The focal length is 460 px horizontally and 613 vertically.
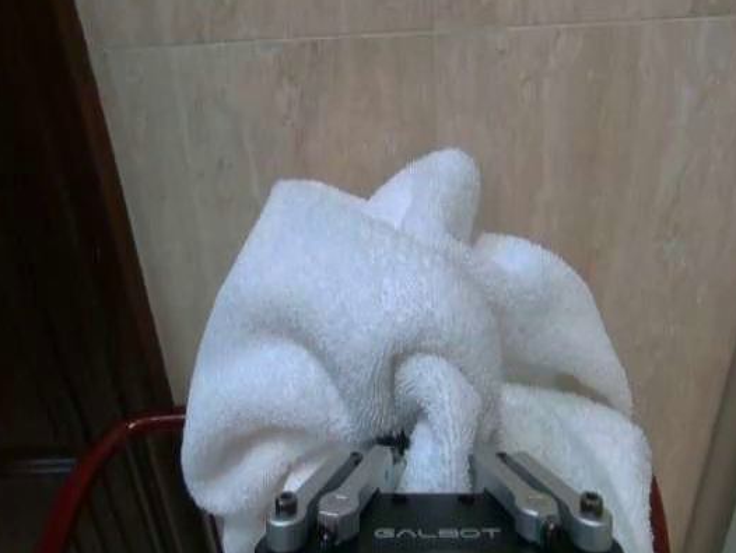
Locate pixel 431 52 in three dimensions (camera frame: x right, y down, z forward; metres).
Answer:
(0.042, -0.108, 0.294)

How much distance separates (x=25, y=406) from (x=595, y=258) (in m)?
0.66

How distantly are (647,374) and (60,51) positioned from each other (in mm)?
466

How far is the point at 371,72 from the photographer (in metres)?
0.30

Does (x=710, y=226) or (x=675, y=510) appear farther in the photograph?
(x=675, y=510)

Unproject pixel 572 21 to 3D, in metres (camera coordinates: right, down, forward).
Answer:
(0.129, -0.120, 0.278)

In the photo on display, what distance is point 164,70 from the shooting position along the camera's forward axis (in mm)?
316

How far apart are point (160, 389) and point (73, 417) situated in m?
0.24

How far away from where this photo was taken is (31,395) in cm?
57.1

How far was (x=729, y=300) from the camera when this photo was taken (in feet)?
1.08

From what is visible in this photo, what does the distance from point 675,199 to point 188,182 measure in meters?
0.35

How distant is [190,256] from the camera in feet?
1.19

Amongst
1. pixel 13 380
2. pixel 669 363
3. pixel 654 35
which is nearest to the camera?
pixel 654 35

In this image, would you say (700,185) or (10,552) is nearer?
(700,185)

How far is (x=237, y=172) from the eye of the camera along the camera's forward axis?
1.100 feet

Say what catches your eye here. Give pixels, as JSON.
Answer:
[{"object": "towel", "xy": [409, 354]}]

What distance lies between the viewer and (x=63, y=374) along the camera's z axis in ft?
1.81

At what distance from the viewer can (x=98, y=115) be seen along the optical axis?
0.33m
